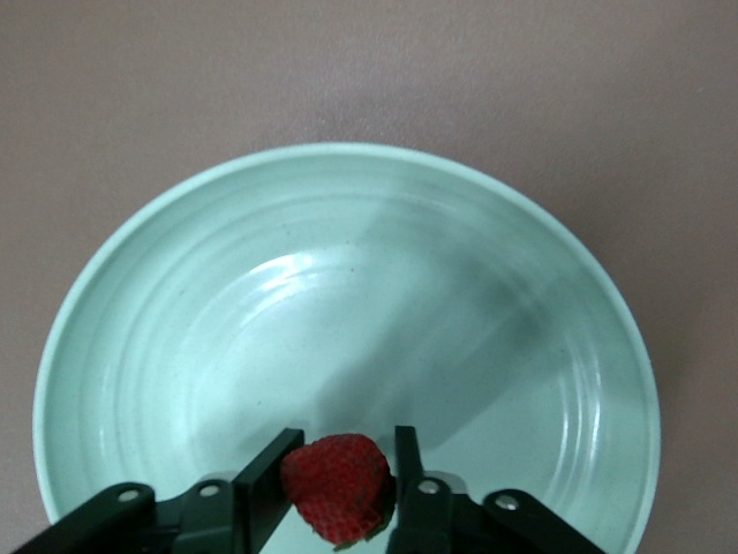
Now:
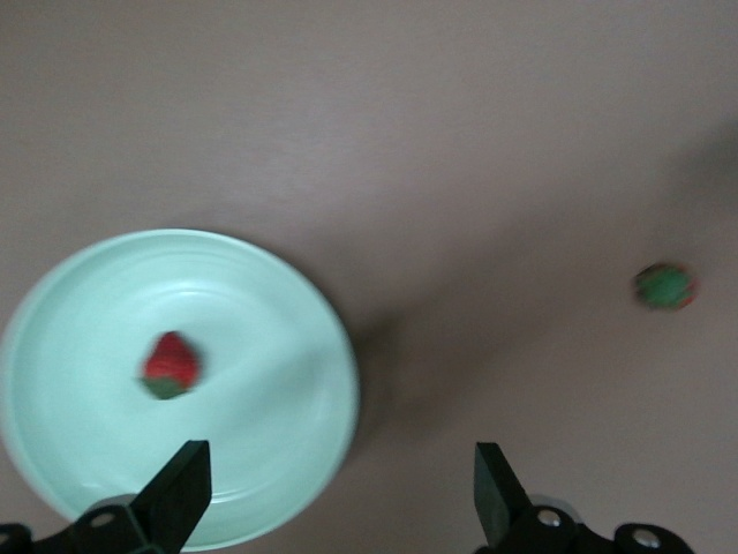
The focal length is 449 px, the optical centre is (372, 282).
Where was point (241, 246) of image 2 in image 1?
[363, 158]
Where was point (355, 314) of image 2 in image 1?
[590, 232]
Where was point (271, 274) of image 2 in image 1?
[429, 197]
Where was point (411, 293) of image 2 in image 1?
[686, 161]
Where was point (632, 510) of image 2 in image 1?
out of view
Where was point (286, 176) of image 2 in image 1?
[398, 16]
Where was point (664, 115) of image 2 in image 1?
out of view
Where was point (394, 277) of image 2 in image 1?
[647, 140]
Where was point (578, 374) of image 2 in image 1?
out of view
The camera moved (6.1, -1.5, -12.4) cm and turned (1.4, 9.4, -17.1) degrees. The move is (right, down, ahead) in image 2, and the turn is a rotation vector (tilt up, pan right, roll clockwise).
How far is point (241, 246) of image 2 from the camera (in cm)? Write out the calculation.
Match in image 1: (363, 158)
Lens distortion: small
Without the rotation = (363, 158) rotated by (-1.4, -9.4, 17.1) degrees = (326, 160)
Disparity in y = 160 − 246 = -86 px
Pixels from centre = 160 − 282 = -122 px
Depth = (focal length × move down − pixels from centre × move ahead) / disparity = (449 × (-1.5) − (-122) × (-12.4)) / (-86) = (-673.5 − 1512.8) / (-86) = -2186.3 / (-86) = 25.4 cm
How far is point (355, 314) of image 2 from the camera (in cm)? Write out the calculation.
Match in image 1: (590, 232)
Lens distortion: small
Without the rotation = (590, 232) rotated by (-1.4, -9.4, 17.1) degrees = (509, 297)
Disparity in x = 509 − 355 = 154 px
Pixels from centre = 509 − 372 = 137 px
Depth = (focal length × move right − pixels from centre × move ahead) / disparity = (449 × 6.1 − 137 × (-12.4)) / 154 = (2738.9 − (-1698.8)) / 154 = 4437.7 / 154 = 28.8 cm
